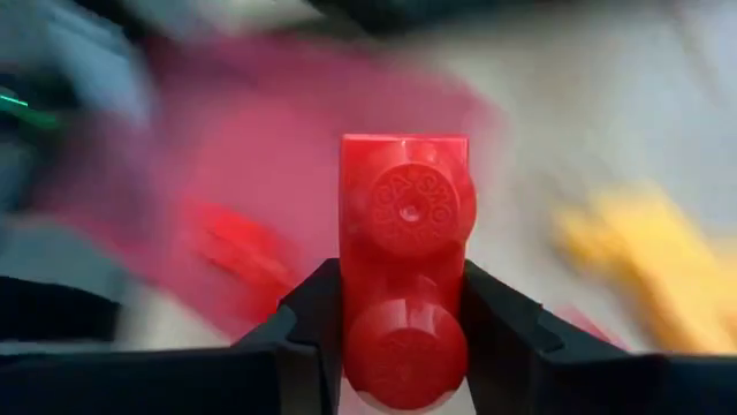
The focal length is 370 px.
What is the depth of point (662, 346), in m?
0.20
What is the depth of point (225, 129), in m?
0.35
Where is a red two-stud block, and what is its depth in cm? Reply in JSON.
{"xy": [408, 195], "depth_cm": 7.7}
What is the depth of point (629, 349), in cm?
21.2
